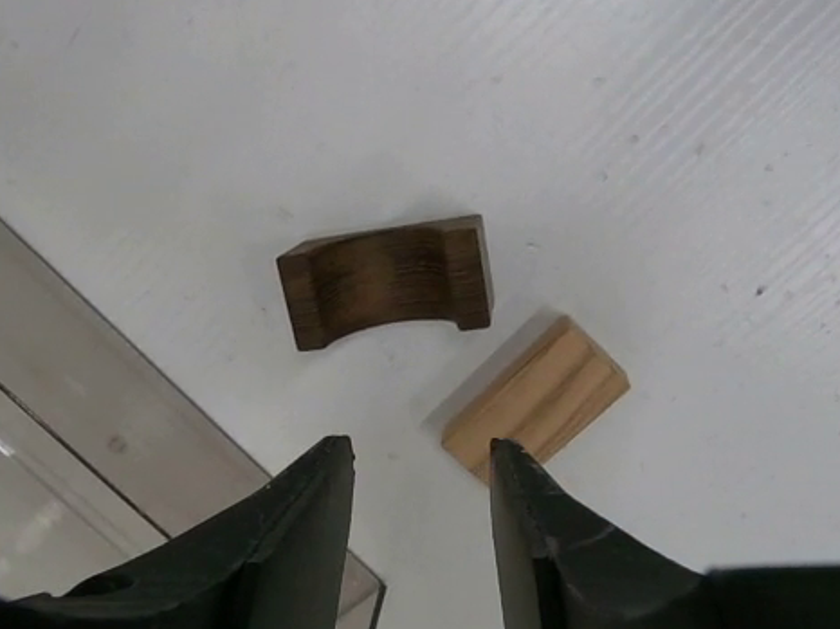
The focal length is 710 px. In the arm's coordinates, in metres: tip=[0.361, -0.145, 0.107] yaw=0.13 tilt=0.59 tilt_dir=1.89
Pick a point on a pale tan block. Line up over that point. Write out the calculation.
Pale tan block: pixel (536, 393)
Going straight down, the gripper lands at: (460, 339)
Offset right in the image ≈ 0.025 m
Offset up in the image ≈ -0.013 m
Image right, in the arm's axes = (cos(yaw), sin(yaw)) = (cos(0.13), sin(0.13)) = (0.992, 0.130)
Image up, in the arm's axes = (-sin(yaw), cos(yaw)) = (-0.130, 0.992)
Move = offset right * image right + offset up * image up = 0.025 * (0.992, 0.130) + (-0.013) * (-0.130, 0.992) = (0.026, -0.010) m
New position = tip + move = (0.361, -0.145) + (0.026, -0.010) = (0.387, -0.155) m
Length of the move = sqrt(0.026^2 + (-0.010)^2) = 0.028 m
Lined up already (within 0.02 m)? 0.028 >= 0.02, so no
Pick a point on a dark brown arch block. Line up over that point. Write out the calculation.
Dark brown arch block: pixel (386, 282)
Going straight down, the gripper lands at: (460, 339)
Offset right in the image ≈ -0.022 m
Offset up in the image ≈ 0.022 m
Image right, in the arm's axes = (cos(yaw), sin(yaw)) = (cos(0.13), sin(0.13)) = (0.992, 0.130)
Image up, in the arm's axes = (-sin(yaw), cos(yaw)) = (-0.130, 0.992)
Move = offset right * image right + offset up * image up = -0.022 * (0.992, 0.130) + 0.022 * (-0.130, 0.992) = (-0.025, 0.019) m
New position = tip + move = (0.361, -0.145) + (-0.025, 0.019) = (0.336, -0.126) m
Length of the move = sqrt((-0.025)^2 + 0.019^2) = 0.031 m
Lined up already (within 0.02 m)? 0.031 >= 0.02, so no
